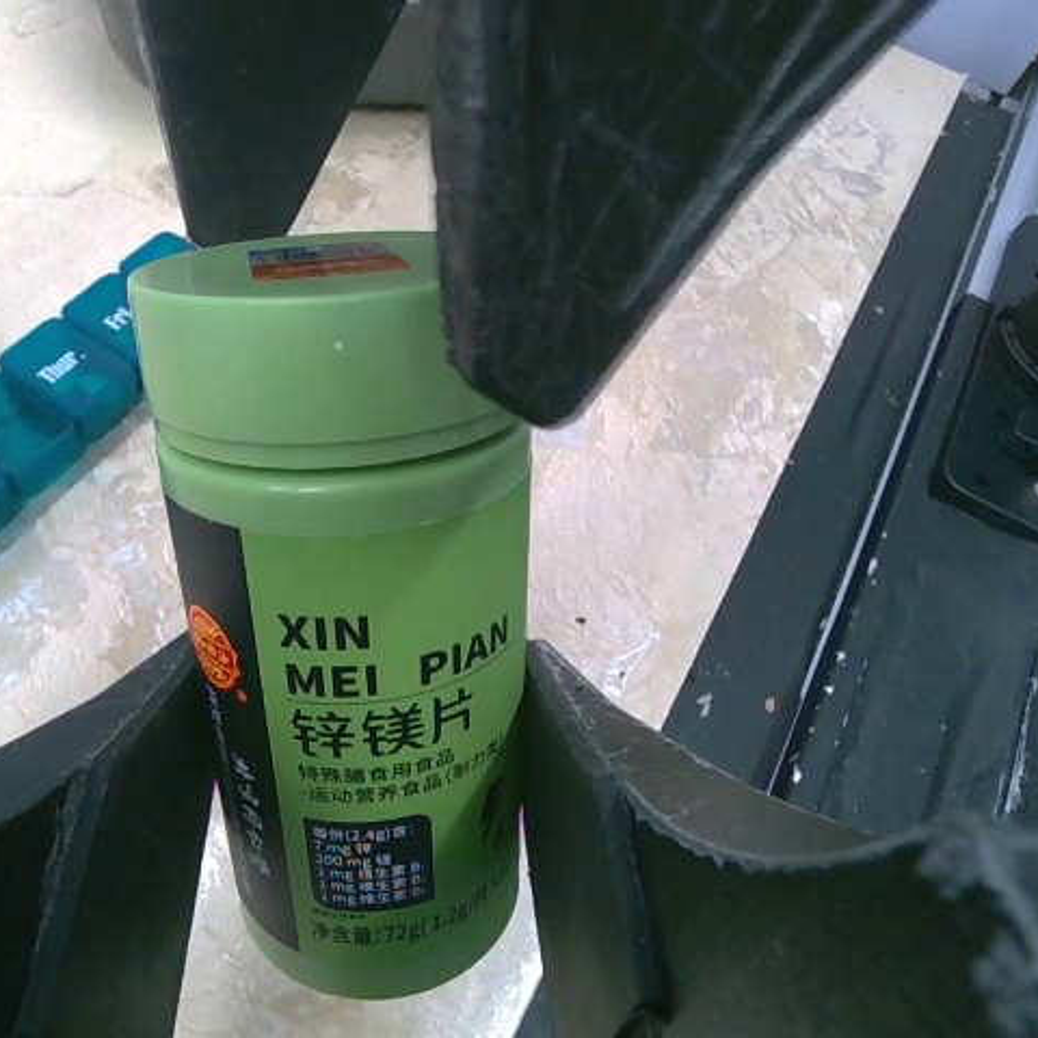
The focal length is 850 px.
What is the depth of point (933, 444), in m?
0.337
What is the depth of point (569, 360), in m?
0.072
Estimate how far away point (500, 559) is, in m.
0.107
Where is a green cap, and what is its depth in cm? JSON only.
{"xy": [295, 351], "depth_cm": 8.4}
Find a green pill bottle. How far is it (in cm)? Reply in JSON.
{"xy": [347, 485], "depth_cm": 9.0}
